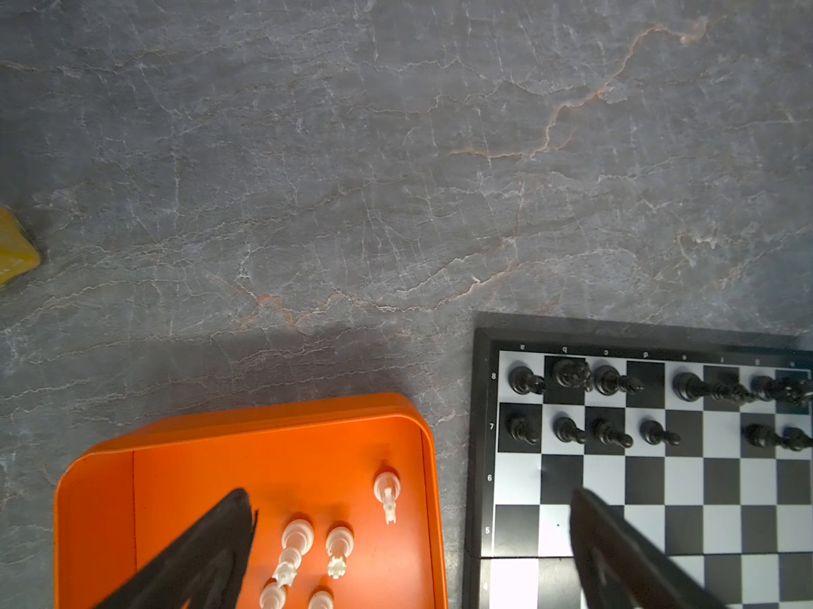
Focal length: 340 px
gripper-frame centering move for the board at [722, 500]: right by 0.230 m, down by 0.141 m
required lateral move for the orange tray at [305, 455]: left
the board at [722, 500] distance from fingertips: 0.288 m
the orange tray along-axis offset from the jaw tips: 0.102 m
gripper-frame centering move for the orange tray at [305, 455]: left by 0.069 m, down by 0.095 m
